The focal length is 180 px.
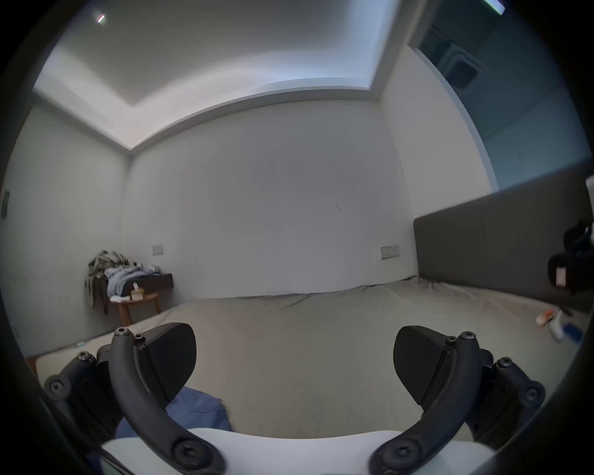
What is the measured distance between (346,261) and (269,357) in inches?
38.46

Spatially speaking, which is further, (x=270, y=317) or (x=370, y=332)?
(x=270, y=317)

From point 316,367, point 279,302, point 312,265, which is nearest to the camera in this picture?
point 316,367

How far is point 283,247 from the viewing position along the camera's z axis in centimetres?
136.6

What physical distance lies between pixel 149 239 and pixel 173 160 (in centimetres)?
88.7

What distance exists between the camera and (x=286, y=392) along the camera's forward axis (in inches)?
12.86

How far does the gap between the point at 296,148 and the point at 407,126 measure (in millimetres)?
994

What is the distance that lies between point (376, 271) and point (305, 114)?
61.41 inches

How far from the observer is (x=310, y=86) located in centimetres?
129.5

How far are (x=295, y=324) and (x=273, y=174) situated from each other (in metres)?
1.154

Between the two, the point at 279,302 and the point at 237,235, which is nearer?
the point at 279,302

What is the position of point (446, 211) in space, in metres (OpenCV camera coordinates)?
(0.929, -0.169, 0.830)

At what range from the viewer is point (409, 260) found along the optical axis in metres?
1.288

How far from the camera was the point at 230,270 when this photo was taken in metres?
1.382

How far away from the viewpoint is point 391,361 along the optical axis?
14.80 inches

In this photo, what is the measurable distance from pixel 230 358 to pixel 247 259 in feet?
3.071

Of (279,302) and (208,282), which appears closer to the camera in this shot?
(279,302)

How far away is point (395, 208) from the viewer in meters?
1.324

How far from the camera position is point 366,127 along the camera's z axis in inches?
54.48

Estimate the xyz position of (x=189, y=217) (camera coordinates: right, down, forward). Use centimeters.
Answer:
(-99.7, -19.8, 143.6)

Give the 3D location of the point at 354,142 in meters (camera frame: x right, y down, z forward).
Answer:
(0.513, -0.869, 1.382)

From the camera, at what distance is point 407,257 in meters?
1.290

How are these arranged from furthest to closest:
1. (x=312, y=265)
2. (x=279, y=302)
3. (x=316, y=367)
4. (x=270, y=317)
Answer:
(x=312, y=265) > (x=279, y=302) > (x=270, y=317) > (x=316, y=367)
